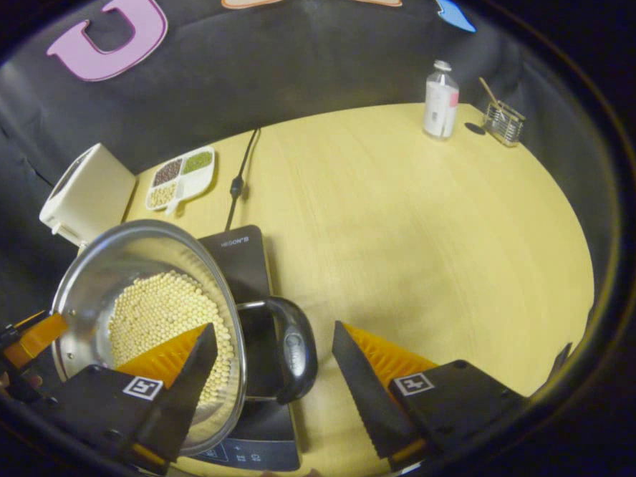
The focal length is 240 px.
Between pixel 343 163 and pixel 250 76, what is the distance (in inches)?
10.59

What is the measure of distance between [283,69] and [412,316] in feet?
1.66

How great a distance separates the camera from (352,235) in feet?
0.96

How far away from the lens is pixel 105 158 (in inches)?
11.52

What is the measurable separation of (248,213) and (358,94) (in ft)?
1.30

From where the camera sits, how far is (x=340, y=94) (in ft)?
1.36

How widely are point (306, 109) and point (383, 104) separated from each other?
19.6 cm

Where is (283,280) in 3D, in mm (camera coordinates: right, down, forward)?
(-41, 58, 271)

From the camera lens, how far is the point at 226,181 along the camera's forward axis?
1.196 feet

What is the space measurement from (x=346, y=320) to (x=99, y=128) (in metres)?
0.61

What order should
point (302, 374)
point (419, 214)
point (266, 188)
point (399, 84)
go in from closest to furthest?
1. point (302, 374)
2. point (419, 214)
3. point (266, 188)
4. point (399, 84)

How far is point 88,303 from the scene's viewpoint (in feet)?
0.54

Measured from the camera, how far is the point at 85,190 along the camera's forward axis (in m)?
0.24

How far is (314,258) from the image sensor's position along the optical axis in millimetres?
282

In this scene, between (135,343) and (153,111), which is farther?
(153,111)

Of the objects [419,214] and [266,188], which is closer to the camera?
[419,214]

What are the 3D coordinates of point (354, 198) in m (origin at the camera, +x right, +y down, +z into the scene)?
(0.053, -0.065, 0.324)

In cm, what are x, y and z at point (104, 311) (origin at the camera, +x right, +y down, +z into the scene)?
(-26.2, 11.0, 18.2)

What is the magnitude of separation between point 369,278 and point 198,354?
8.11 inches

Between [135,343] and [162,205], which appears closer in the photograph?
[135,343]

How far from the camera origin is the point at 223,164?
39.2 cm

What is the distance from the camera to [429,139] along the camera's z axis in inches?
15.00

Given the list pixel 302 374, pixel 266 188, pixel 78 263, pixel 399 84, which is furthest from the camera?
pixel 399 84
